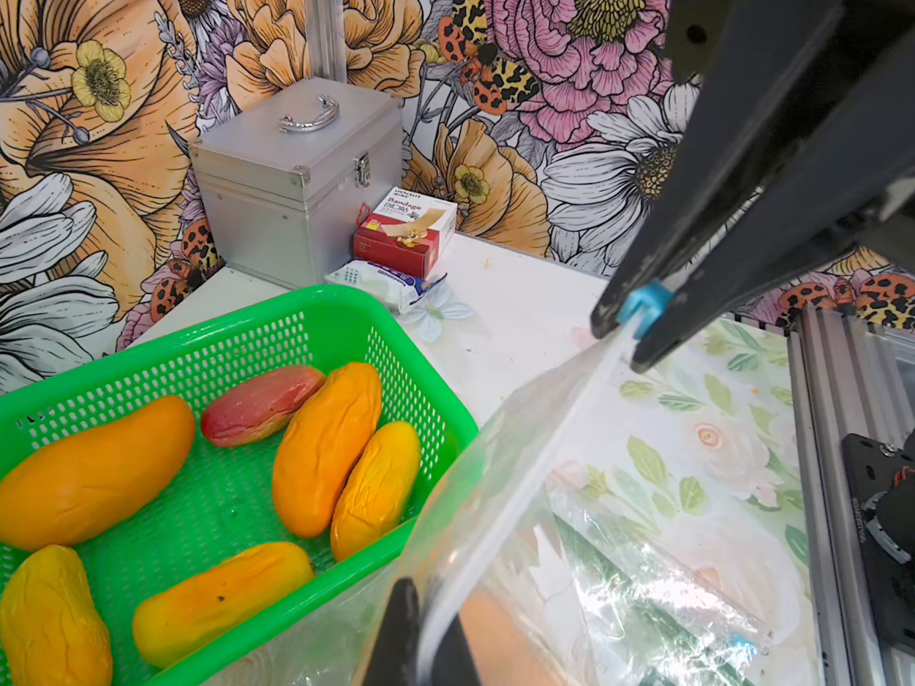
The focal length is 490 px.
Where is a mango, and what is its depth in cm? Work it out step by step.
Pixel: (85, 481)
Edge pixels: (74, 434), (112, 526)
Span in pixels = sqrt((112 - 74)^2 + (526 - 434)^2) = 100 px
Physical span: about 7.6 cm
Depth = focal length * physical span / span in pixels = 490 * 7.6 / 100 = 37.2 cm
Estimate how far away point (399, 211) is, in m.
0.71
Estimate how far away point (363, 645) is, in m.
0.37
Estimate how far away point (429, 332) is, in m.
0.60
